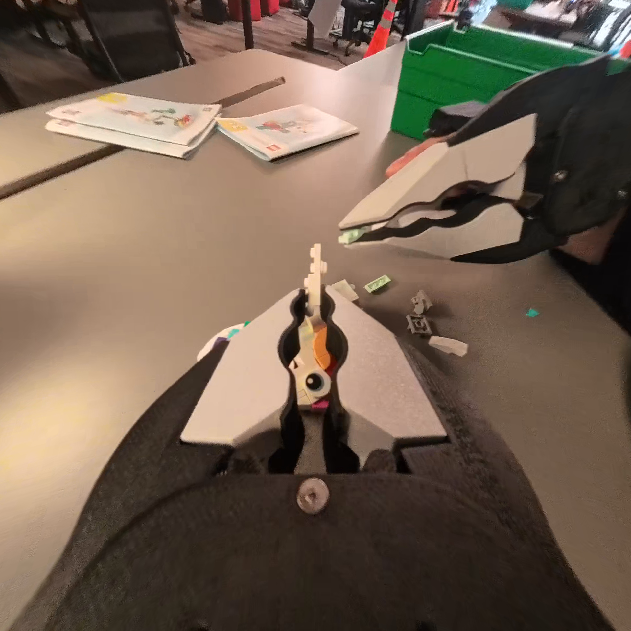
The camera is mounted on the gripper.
Query: Find which of point <385, 366> and point <91, 198> lies farther from the camera.
Result: Point <91, 198>.
Query: quick check: point <605, 264> or point <203, 308> closer to cam?
Result: Point <203, 308>.
Query: Under 500 millimetres from the camera, point <258, 243>?
Result: Yep.
